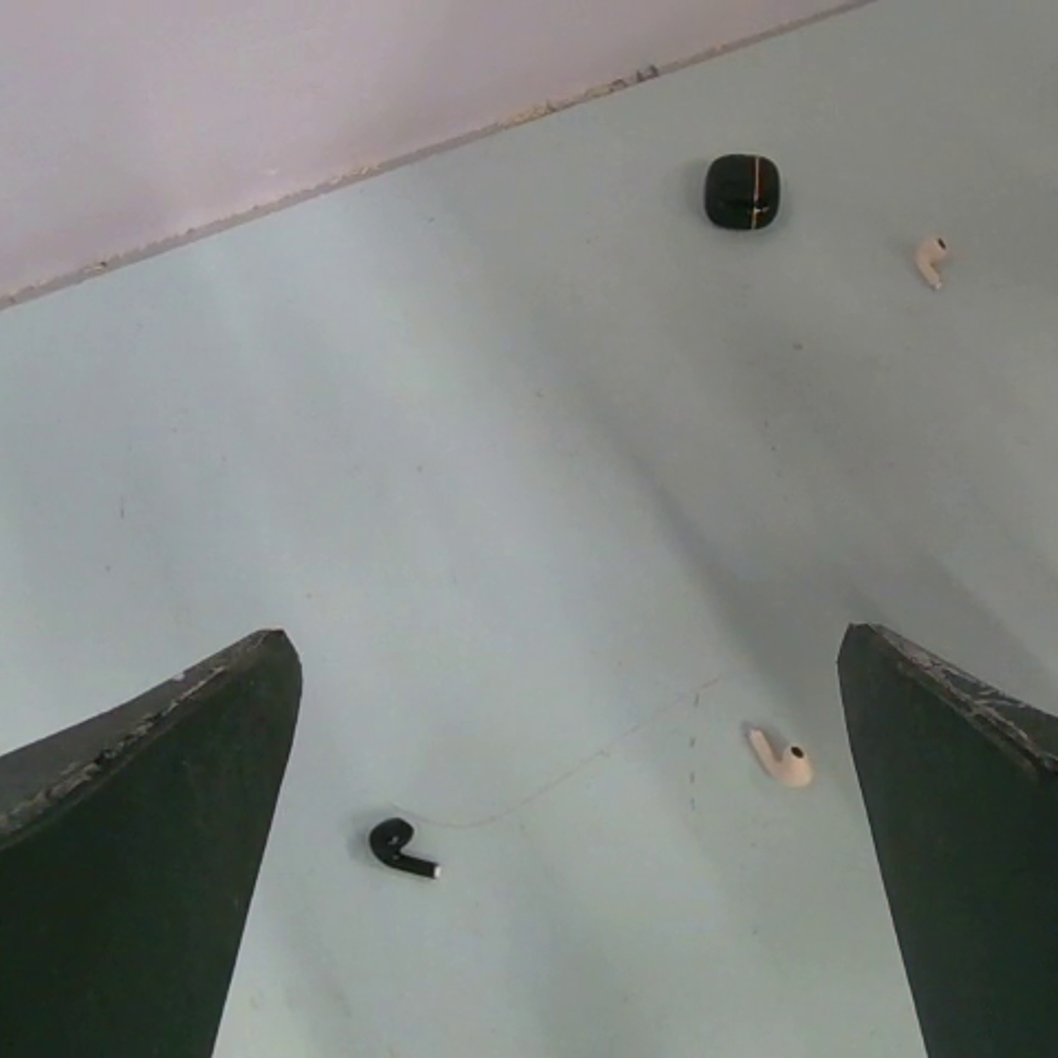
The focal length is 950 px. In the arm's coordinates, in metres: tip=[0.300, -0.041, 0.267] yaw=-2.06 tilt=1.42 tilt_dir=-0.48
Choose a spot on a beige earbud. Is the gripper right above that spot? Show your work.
Beige earbud: at (785, 765)
Where the gripper would land: (605, 928)
Offset right in the image ≈ 0.076 m
Offset up in the image ≈ 0.062 m
Image right, in the arm's axes = (cos(yaw), sin(yaw)) = (cos(-2.06), sin(-2.06)) = (-0.470, -0.883)
Image up, in the arm's axes = (-sin(yaw), cos(yaw)) = (0.883, -0.470)
Move = offset right × image right + offset up × image up = 0.076 × (-0.470, -0.883) + 0.062 × (0.883, -0.470) = (0.019, -0.096) m
Target = tip + move = (0.300, -0.041) + (0.019, -0.096) = (0.319, -0.137) m
Length of the move = √(0.019² + (-0.096)²) = 0.098 m
Lined up (within 0.02 m)? 0.098 ≥ 0.02, so no
